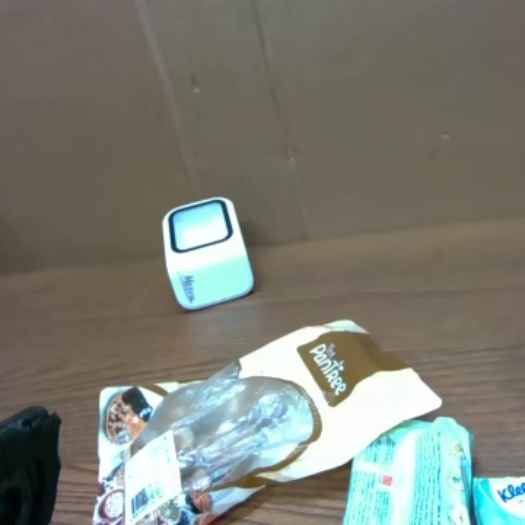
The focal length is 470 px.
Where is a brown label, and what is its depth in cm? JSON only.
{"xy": [343, 358], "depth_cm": 34.9}
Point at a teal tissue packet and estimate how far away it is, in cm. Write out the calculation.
Pixel: (410, 468)
Edges: (352, 471), (471, 471)
Size in pixels = 471 − 352 = 119 px
Physical size ≈ 6.5 cm
Depth = focal length × physical size / size in pixels = 470 × 6.5 / 119 = 25.7 cm
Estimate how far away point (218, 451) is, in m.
0.30
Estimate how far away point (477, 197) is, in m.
0.59
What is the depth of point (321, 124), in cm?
58.2
